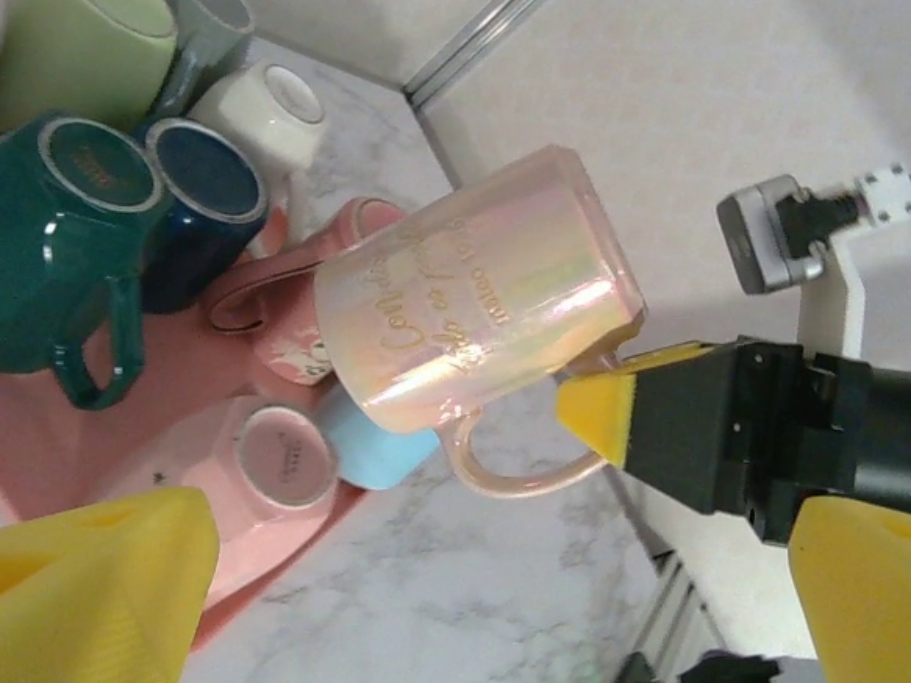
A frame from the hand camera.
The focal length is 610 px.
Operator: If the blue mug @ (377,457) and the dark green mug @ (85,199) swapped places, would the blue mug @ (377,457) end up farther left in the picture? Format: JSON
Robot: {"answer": "yes"}
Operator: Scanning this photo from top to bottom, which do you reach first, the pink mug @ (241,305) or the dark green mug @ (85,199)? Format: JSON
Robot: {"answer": "the dark green mug"}
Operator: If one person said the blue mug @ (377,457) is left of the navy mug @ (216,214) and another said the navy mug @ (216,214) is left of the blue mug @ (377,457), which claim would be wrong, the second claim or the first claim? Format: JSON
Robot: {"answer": "the first claim"}
